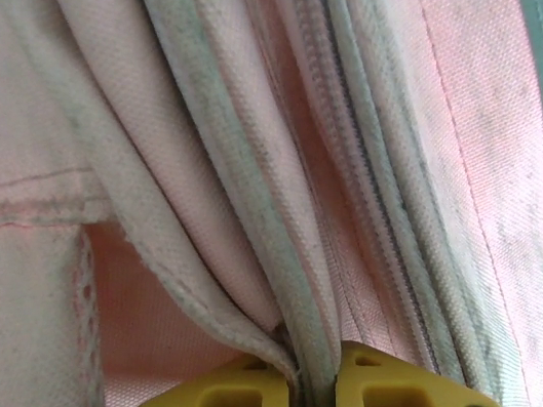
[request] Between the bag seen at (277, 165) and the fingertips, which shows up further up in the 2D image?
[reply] the bag seen at (277, 165)
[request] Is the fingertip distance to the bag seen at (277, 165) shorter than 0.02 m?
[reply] no
